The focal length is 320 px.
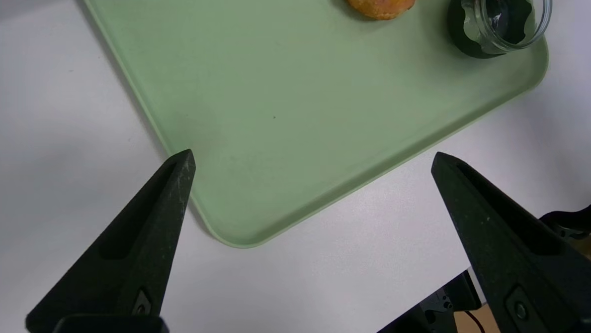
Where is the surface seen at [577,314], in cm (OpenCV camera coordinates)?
(5.6, 2.9, 6.4)

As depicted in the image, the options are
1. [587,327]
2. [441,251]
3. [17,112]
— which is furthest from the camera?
[441,251]

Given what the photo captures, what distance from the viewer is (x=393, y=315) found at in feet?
1.031

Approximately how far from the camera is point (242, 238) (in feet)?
0.871

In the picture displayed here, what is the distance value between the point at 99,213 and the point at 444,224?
312 millimetres

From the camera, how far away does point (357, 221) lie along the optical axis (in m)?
0.298

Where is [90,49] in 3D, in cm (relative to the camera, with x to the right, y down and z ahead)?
(-14.8, -8.4, 22.7)

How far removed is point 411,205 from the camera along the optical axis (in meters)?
0.314

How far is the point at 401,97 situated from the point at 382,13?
0.077 metres

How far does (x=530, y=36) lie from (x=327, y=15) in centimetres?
18.3

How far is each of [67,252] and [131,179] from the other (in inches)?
2.73

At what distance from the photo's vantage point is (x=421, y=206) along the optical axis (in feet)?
1.040

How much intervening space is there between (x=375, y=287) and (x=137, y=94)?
266 mm

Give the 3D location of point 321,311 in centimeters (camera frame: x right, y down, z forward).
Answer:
(2.4, 13.3, 29.1)

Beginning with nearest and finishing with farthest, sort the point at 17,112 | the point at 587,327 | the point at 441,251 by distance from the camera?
the point at 587,327
the point at 17,112
the point at 441,251

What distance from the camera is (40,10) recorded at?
8.55 inches

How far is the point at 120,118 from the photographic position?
0.772ft

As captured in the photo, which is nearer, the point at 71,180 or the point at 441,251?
the point at 71,180

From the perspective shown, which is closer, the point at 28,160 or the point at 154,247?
the point at 154,247

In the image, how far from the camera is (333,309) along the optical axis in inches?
11.59

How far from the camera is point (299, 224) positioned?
28.1cm

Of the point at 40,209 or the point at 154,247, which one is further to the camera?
the point at 40,209

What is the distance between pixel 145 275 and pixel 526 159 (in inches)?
15.84
